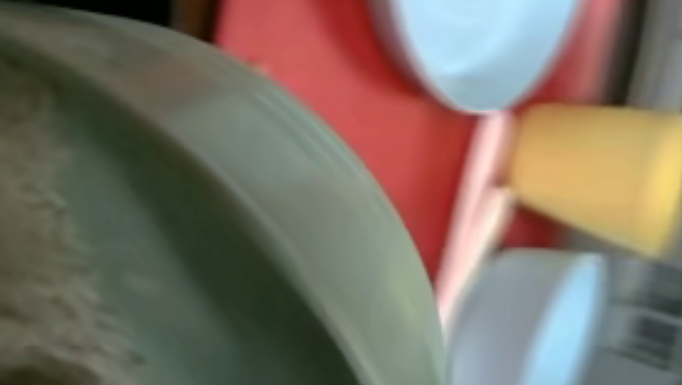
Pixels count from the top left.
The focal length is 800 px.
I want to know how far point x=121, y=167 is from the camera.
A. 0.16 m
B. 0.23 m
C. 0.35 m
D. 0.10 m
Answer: D.
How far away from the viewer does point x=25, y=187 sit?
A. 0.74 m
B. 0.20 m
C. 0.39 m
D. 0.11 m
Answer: D.
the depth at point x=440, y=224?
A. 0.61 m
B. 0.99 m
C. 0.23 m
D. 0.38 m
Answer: D.
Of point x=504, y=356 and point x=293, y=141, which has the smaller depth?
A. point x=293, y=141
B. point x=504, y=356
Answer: A.
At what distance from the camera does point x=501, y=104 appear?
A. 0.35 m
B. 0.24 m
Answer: A.
